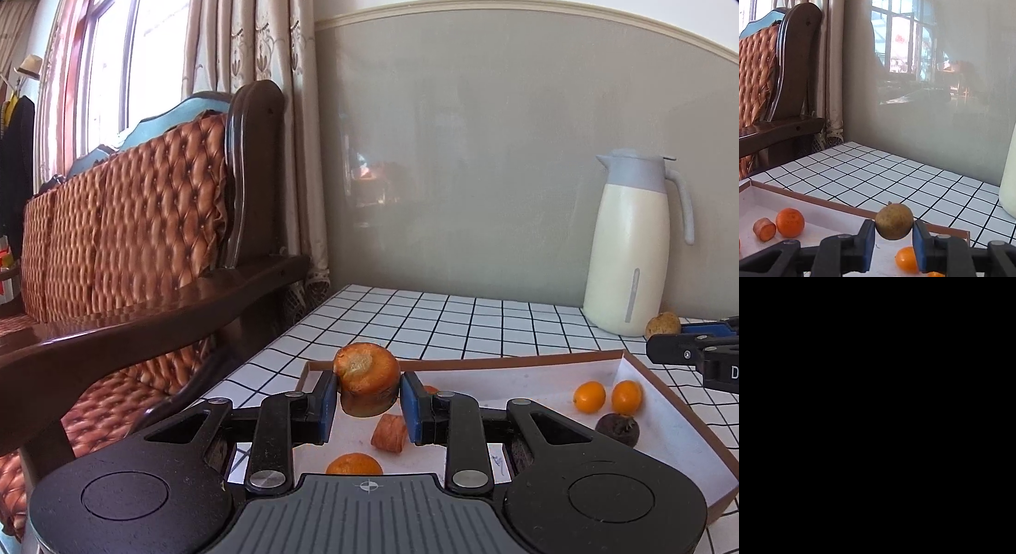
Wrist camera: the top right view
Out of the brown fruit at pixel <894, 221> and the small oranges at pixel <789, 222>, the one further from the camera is the small oranges.
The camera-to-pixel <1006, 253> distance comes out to 0.074 m.
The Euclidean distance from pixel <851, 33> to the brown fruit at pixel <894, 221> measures 0.671 m.
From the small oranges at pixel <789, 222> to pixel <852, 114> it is 0.490 m.
